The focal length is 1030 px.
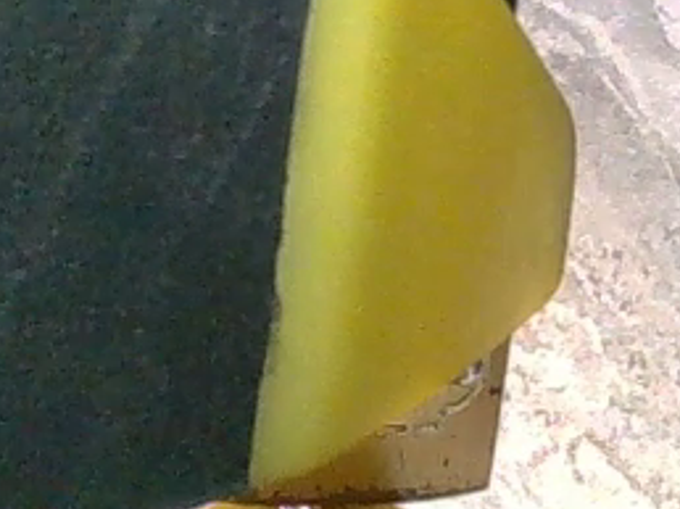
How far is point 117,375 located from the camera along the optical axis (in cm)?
5.5

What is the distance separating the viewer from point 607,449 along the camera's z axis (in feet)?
0.424

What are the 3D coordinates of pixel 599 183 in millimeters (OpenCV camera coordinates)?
(33, -9, 131)

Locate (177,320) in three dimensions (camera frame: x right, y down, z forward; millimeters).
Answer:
(-9, 3, 56)

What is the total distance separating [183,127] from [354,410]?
0.019m

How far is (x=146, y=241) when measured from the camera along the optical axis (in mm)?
54

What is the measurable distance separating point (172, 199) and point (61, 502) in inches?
0.67

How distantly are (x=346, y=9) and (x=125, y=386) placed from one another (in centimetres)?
2.4

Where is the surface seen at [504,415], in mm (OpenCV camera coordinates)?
(21, 20, 136)

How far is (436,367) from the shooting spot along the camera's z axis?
0.068m

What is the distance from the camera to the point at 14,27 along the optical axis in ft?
0.153

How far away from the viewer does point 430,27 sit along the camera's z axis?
0.060 metres

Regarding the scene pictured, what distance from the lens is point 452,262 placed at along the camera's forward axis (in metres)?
0.066

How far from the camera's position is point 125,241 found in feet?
0.175

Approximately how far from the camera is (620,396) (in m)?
0.129

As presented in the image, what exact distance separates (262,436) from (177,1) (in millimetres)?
25

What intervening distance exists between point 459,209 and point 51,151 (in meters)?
0.027
